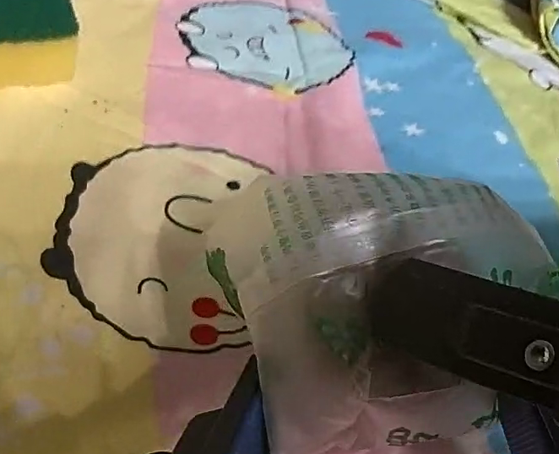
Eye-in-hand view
[request] What's the distance to the point at (274, 127) from the camera position? Measure in m.
[reply] 0.244 m
[request] Where along the depth axis is the point at (22, 376), counting from the camera? Measure in m.
[reply] 0.141 m
[request] Along the viewing direction, how far away is the point at (236, 354)? Measure in m.
[reply] 0.168 m
[request] Where along the depth axis is the point at (255, 395), counting from the camera? Measure in m.
[reply] 0.103 m
[request] Which one is farther, camera-wise: the point at (423, 94) or the point at (78, 319)?
[reply] the point at (423, 94)
